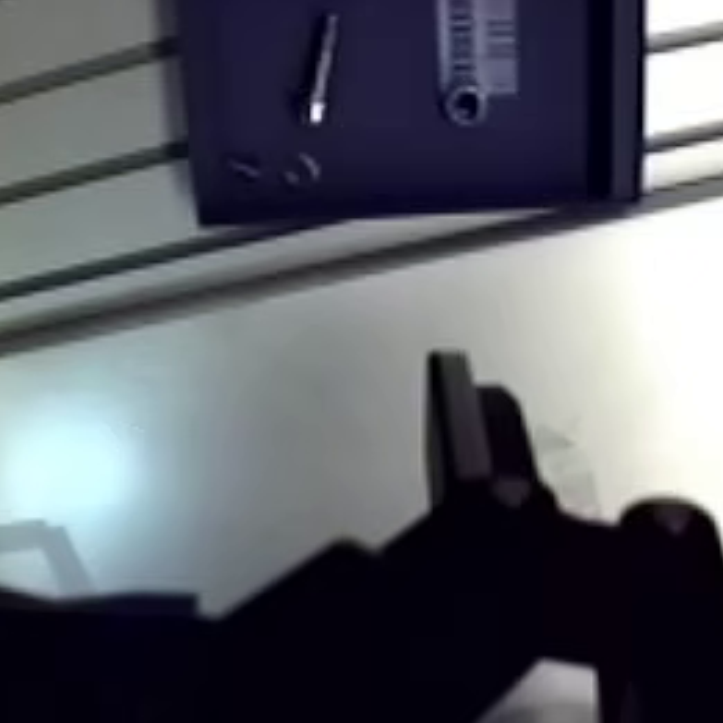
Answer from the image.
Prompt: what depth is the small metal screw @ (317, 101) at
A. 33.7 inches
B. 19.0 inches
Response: B.

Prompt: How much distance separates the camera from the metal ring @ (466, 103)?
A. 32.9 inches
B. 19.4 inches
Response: B.

